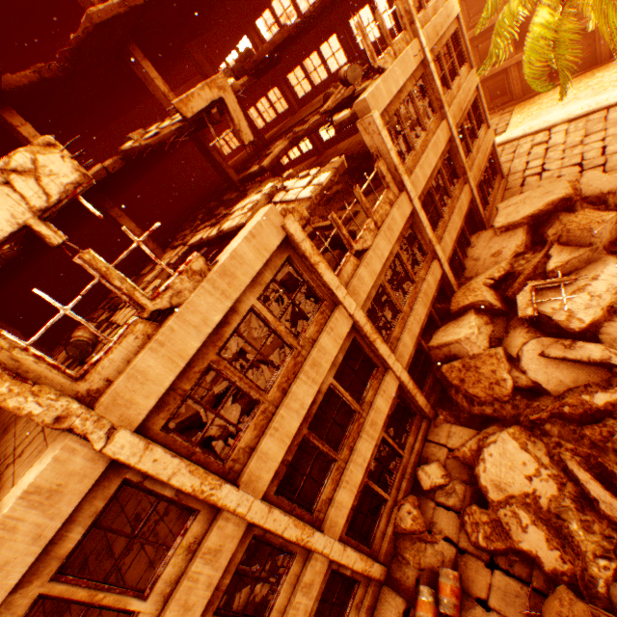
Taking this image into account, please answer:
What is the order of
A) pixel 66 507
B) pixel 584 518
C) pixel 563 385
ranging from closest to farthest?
pixel 66 507
pixel 584 518
pixel 563 385

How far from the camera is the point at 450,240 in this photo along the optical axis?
1263cm

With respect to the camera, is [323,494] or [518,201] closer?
[323,494]

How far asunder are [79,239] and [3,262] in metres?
8.98

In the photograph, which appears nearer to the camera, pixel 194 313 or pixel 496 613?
pixel 194 313

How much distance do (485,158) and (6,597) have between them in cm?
2067

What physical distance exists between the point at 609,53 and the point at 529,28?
17.7 m

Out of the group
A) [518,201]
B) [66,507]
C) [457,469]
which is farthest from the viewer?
[518,201]

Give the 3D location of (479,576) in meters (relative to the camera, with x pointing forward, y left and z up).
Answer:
(7.92, -4.39, -6.89)

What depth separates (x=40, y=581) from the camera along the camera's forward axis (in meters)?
4.01

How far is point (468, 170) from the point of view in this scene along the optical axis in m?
13.9

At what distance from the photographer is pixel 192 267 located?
543 cm

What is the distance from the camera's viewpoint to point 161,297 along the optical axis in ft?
16.7

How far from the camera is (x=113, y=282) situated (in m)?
4.65

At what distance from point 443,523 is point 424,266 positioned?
321 inches

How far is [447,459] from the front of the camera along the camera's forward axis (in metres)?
9.98

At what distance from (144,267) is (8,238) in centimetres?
926

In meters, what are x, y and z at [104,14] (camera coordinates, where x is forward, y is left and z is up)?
(8.95, 5.92, 8.52)

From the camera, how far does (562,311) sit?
941 centimetres

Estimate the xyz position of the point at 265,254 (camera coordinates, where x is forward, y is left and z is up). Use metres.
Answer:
(6.36, 0.88, 1.12)

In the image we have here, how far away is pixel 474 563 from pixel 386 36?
15.7 metres

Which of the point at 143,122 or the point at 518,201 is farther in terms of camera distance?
the point at 143,122

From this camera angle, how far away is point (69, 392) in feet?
13.9
